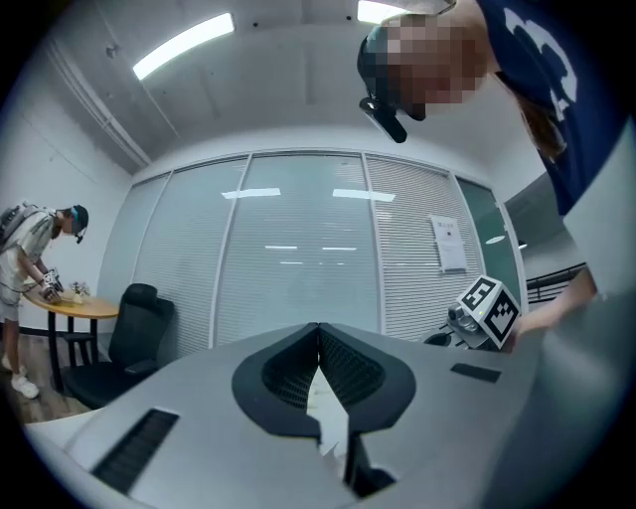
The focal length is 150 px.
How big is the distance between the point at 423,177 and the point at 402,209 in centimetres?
57.1

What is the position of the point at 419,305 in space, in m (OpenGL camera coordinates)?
(0.719, -0.375, -0.901)

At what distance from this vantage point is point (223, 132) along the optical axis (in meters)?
1.472

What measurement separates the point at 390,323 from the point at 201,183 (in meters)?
2.040

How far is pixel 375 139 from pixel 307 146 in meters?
0.777

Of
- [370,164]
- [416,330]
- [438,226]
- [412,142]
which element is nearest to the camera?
[416,330]

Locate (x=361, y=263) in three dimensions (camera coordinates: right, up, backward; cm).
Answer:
(29.7, -7.8, -99.0)

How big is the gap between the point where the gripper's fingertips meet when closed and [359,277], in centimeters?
90.1

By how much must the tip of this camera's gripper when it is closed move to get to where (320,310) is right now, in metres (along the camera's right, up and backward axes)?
(0.012, -0.312, -0.792)

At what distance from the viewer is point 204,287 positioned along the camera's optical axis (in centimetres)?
92.2

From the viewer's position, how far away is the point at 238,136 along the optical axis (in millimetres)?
1415

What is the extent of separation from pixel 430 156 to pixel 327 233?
65.65 inches

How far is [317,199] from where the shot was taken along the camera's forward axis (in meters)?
1.136

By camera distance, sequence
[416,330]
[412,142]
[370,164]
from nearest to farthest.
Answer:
1. [416,330]
2. [370,164]
3. [412,142]

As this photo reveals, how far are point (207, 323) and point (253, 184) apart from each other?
3.808 ft

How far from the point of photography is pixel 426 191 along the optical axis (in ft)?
3.919

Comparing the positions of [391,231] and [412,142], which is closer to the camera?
[391,231]

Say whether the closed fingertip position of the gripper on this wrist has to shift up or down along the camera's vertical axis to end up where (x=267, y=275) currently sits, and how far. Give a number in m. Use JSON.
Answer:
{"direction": "down", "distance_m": 0.102}

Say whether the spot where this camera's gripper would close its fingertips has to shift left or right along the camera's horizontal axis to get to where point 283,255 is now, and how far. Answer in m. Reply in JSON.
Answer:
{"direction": "left", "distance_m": 0.236}

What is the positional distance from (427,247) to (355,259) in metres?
0.622

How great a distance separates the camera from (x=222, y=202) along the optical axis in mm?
1130

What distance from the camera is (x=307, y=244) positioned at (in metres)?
1.028

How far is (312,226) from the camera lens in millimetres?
1067

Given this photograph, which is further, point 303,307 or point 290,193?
point 290,193

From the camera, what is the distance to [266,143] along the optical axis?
1.347 meters

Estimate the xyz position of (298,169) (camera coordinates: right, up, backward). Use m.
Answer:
(-0.167, 0.742, -1.234)

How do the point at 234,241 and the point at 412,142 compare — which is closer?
the point at 234,241
